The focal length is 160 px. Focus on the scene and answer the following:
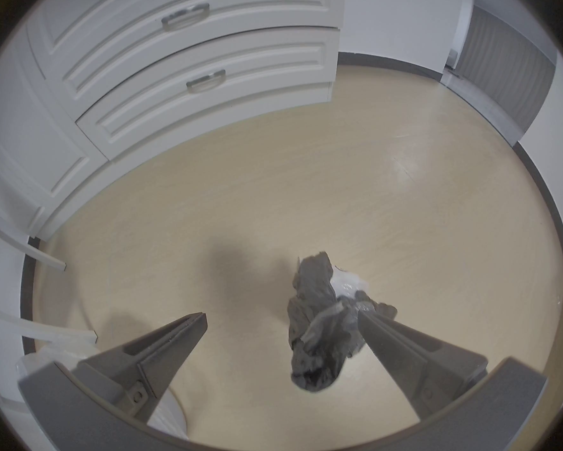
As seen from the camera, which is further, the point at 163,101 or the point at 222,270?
the point at 163,101

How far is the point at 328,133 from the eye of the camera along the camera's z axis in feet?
1.413

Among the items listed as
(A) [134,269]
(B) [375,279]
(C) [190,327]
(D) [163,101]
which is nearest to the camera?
(C) [190,327]

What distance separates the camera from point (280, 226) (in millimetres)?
310

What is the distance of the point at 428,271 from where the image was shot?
0.247 metres

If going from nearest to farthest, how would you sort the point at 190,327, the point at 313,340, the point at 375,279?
the point at 190,327 → the point at 313,340 → the point at 375,279

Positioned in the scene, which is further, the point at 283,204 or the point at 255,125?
the point at 255,125

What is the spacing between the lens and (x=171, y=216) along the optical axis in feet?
1.123

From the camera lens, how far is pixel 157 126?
381 mm

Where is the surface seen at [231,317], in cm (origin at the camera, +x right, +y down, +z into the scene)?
(-8.1, 15.0, 24.3)

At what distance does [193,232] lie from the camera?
1.047 ft

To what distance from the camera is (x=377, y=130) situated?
1.437ft

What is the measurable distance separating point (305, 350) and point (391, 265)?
0.252 m

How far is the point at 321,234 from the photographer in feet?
0.977

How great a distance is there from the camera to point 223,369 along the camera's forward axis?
203 millimetres

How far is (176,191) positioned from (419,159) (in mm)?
676

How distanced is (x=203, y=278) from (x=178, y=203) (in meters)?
0.203

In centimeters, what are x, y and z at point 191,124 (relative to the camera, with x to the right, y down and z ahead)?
(-28.2, -32.0, 43.8)

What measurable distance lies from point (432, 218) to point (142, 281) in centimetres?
65.5

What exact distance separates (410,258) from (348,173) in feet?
0.739

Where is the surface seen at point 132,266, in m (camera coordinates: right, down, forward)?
(-0.346, 0.092, 0.293)

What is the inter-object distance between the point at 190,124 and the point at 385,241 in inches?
24.23

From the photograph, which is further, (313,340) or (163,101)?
(163,101)
